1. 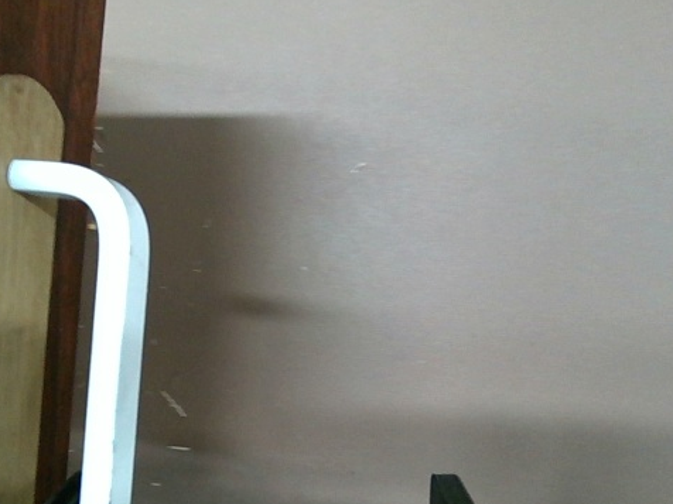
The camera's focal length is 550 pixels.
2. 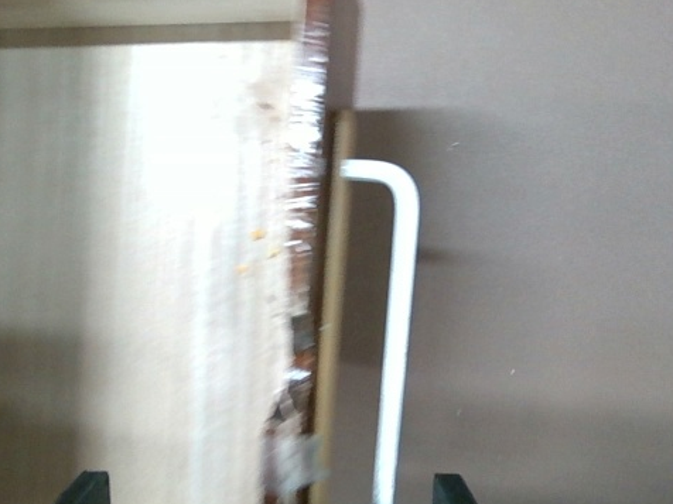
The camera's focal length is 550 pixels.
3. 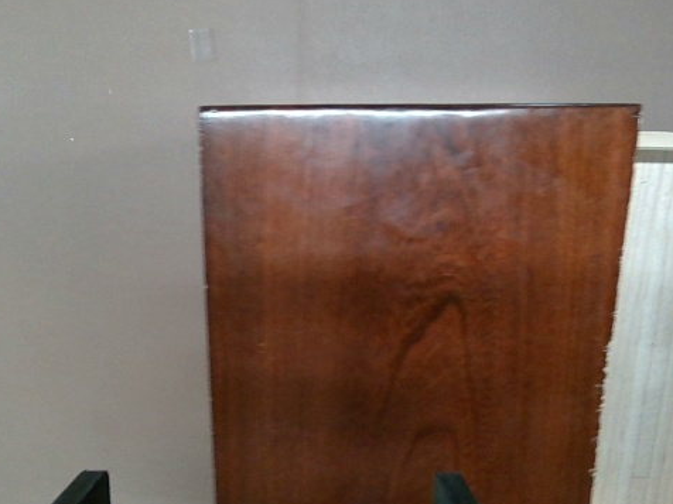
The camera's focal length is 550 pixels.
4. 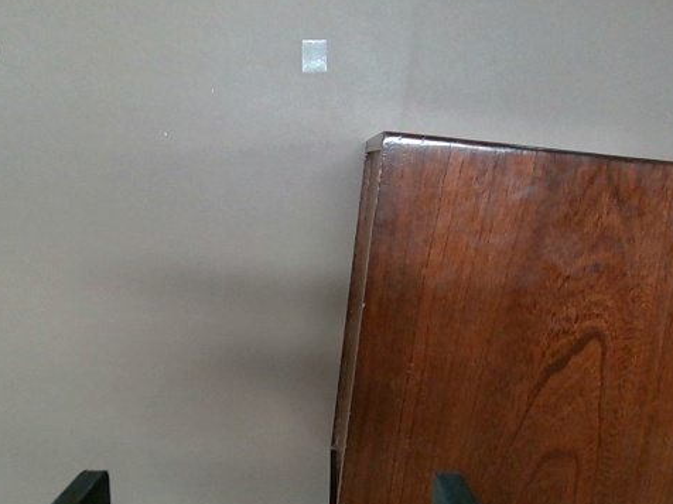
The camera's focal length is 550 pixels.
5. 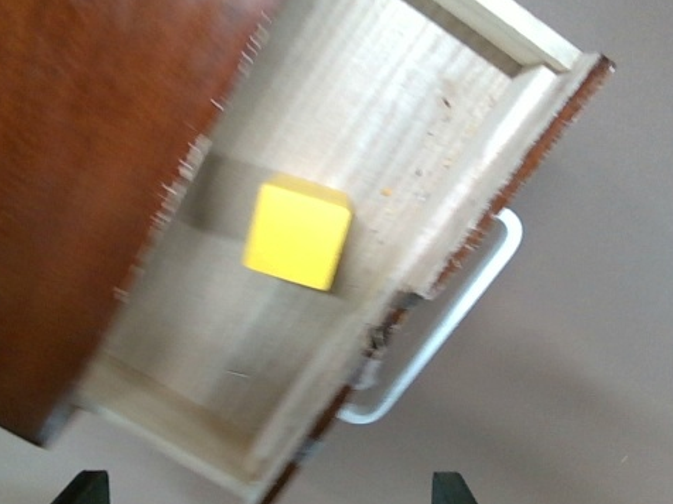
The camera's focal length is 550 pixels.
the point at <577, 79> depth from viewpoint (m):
0.26
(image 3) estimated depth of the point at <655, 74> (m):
0.51
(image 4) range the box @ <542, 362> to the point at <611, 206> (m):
0.11
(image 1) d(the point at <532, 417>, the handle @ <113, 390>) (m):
0.19
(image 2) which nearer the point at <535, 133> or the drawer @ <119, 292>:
drawer @ <119, 292>
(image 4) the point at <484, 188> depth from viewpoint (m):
0.36
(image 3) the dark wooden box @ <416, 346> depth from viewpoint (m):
0.35
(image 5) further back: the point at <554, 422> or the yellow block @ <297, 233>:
point at <554, 422>
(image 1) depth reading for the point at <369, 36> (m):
0.27
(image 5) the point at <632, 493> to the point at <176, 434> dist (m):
0.44
